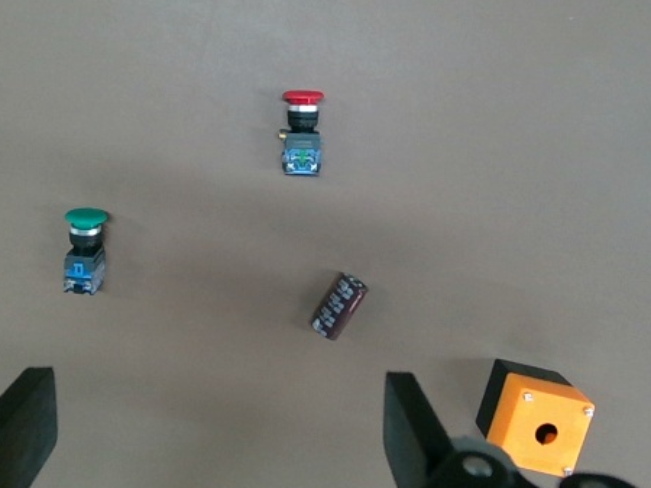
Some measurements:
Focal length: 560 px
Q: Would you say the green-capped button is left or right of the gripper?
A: left
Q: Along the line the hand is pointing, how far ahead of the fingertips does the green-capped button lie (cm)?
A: approximately 36.5cm
